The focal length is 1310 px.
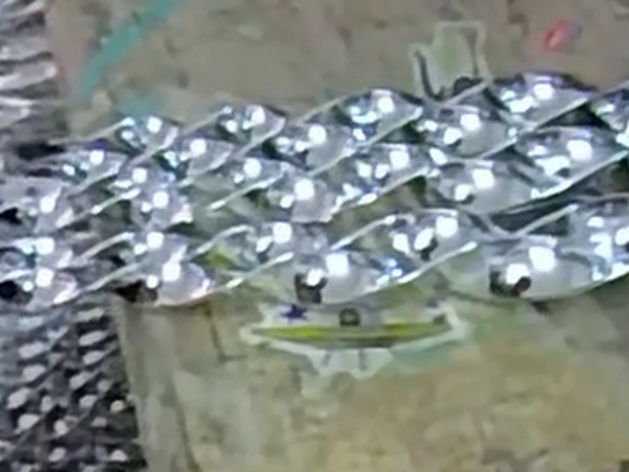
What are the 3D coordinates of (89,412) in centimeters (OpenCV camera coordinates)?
(-13.2, 10.3, 78.3)

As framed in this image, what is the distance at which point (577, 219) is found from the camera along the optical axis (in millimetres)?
395

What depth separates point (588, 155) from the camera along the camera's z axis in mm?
417

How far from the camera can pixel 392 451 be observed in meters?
0.358

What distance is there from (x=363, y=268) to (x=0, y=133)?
0.529 meters

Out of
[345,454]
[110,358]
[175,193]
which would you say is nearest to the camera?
[345,454]

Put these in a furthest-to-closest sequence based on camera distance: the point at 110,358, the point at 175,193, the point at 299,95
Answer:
1. the point at 110,358
2. the point at 299,95
3. the point at 175,193

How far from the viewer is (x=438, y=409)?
36.7 cm

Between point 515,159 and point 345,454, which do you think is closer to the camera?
point 345,454

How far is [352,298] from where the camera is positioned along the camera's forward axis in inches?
15.42

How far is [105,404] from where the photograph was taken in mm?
785

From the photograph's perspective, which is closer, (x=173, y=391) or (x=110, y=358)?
(x=173, y=391)

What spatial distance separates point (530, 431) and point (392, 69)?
16.3 centimetres

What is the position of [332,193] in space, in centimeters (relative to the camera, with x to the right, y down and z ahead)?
(0.6, -1.3, 41.3)

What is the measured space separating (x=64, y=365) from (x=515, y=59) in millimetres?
403

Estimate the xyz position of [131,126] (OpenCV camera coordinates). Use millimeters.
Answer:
(-61, -37, 439)

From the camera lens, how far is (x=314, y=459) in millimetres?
357

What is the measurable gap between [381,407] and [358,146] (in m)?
0.096

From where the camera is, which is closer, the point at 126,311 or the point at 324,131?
the point at 126,311

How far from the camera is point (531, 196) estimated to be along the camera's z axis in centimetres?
40.9

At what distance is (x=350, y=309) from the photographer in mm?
391

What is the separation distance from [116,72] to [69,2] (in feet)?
0.166

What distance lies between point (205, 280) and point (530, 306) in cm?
9.7
